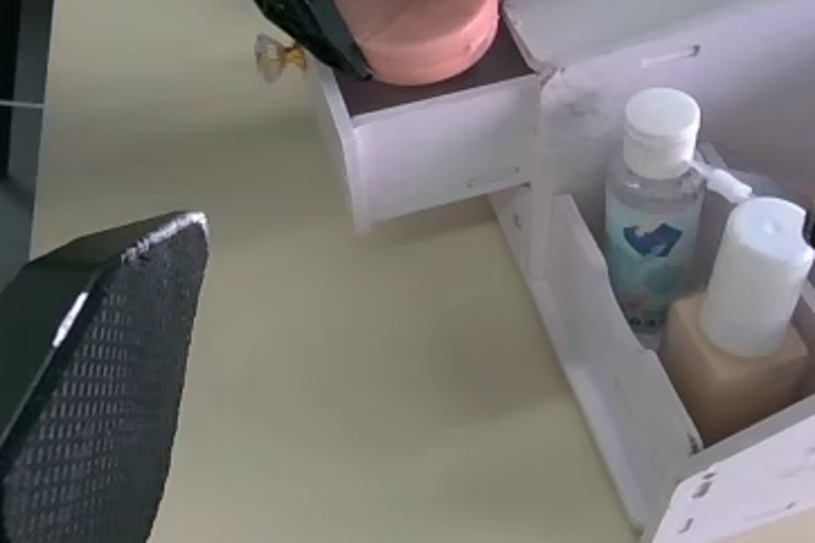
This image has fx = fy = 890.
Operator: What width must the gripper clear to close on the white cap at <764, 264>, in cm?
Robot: 2.4 centimetres
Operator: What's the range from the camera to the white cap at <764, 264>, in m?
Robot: 0.234 metres
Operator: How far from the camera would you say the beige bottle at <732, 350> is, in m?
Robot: 0.255 metres
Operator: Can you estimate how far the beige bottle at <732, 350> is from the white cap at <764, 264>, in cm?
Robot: 3.5 centimetres
